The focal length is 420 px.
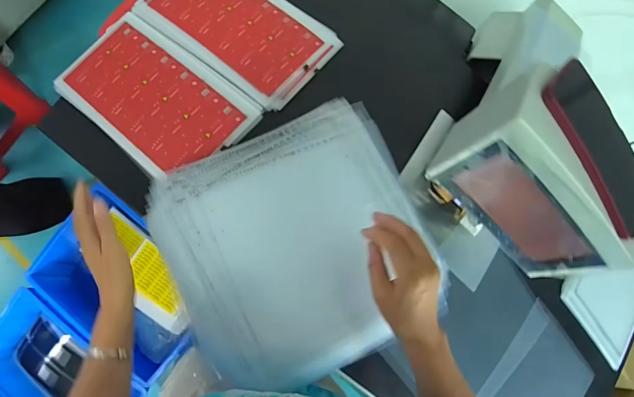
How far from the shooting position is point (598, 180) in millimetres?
333

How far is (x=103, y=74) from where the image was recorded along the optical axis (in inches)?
22.85

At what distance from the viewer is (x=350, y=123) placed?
57.5cm

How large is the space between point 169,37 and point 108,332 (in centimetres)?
46.0

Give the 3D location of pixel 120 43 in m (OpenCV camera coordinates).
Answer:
(-0.308, -0.263, 0.595)

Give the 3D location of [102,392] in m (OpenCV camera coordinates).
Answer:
(-0.233, 0.221, 0.387)

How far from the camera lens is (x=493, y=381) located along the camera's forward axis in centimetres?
67.9

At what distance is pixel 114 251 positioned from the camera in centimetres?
43.3

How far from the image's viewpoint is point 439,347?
1.389 ft

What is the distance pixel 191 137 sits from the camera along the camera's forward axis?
23.13 inches

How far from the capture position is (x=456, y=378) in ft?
1.35

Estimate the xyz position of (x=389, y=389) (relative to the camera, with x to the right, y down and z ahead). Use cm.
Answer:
(12.7, 29.4, 60.6)

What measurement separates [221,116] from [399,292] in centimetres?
36.4

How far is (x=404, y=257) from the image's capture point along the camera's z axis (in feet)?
1.44
